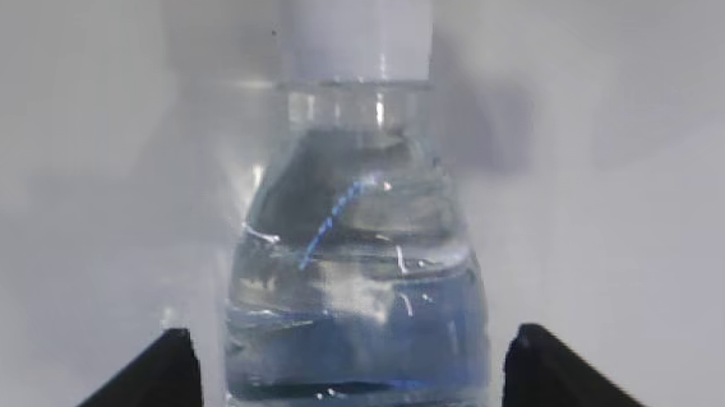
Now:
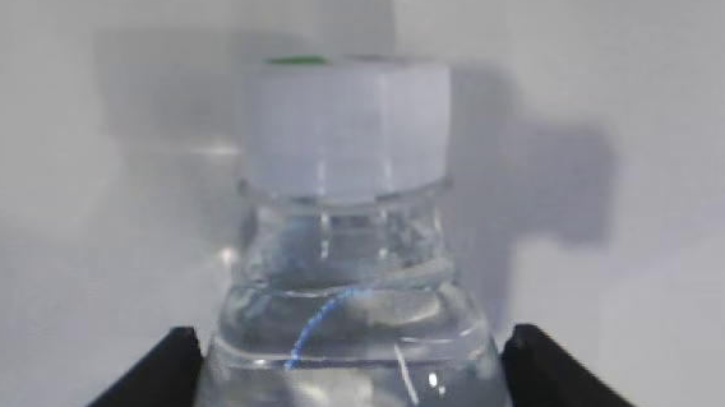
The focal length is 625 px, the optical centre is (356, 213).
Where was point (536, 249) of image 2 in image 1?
[485, 185]
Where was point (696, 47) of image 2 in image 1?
[600, 28]
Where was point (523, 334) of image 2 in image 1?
on the gripper
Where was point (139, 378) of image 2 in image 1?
on the gripper
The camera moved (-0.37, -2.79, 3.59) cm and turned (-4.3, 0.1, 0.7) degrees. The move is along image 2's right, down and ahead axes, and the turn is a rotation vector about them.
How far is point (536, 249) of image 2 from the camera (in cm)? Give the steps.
Same point in image 1: (485, 185)
Lens distortion: small
Without the rotation = (485, 185) rotated by (4.3, -0.1, -0.7) degrees = (484, 136)
Parallax in y = 136 - 249 = -113 px
Pixels from centre = 136 - 213 = -77 px
Depth = (focal length * move down - pixels from centre * move ahead) / parallax = (625 * (-2.79) - (-77) * 3.59) / (-113) = (-1743.75 - (-276.43)) / (-113) = -1467.32 / (-113) = 13.0 cm
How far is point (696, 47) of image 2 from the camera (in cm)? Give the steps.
Same point in image 1: (600, 28)
Lens distortion: small
Without the rotation = (600, 28) rotated by (4.3, -0.1, -0.7) degrees = (602, -27)
Parallax in x = 602 - 696 = -94 px
Pixels from centre = 602 - 356 = 246 px
Depth = (focal length * move right - pixels from centre * move ahead) / parallax = (625 * (-0.37) - 246 * 3.59) / (-94) = (-231.25 - 883.14) / (-94) = -1114.39 / (-94) = 11.9 cm
